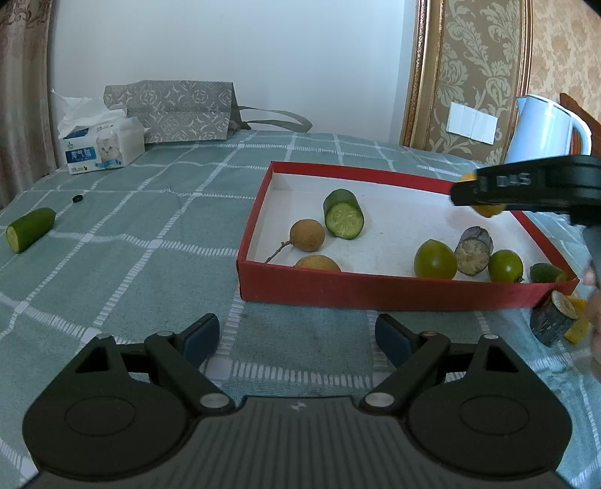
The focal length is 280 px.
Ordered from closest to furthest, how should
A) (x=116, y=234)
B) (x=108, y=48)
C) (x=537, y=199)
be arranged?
(x=537, y=199)
(x=116, y=234)
(x=108, y=48)

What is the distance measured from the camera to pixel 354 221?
23.4cm

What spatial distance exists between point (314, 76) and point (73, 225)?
693 mm

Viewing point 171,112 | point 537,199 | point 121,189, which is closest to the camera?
point 537,199

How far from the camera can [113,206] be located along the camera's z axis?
10.83 inches

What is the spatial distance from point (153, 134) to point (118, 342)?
1.490 feet

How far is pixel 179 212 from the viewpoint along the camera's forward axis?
0.886ft

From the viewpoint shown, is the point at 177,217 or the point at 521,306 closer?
the point at 521,306

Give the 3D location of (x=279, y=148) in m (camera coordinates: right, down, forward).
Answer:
(-0.035, -0.182, 0.477)

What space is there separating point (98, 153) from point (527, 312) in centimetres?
59.7

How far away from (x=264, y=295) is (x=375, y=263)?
97mm

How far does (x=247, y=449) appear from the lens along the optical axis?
0.147ft

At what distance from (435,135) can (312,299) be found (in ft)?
2.31

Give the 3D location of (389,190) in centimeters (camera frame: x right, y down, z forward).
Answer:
(10.8, -7.2, 31.9)

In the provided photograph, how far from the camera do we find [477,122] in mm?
624

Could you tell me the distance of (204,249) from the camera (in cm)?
22.4

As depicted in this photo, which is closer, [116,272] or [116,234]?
[116,272]

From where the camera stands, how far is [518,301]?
0.576ft

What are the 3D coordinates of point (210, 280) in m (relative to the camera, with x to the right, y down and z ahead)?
(-0.063, 0.021, 0.194)

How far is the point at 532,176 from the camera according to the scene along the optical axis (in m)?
0.10

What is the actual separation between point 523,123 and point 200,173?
0.63 metres

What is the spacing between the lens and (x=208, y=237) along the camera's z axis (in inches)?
9.36

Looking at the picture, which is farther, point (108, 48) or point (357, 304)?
point (108, 48)
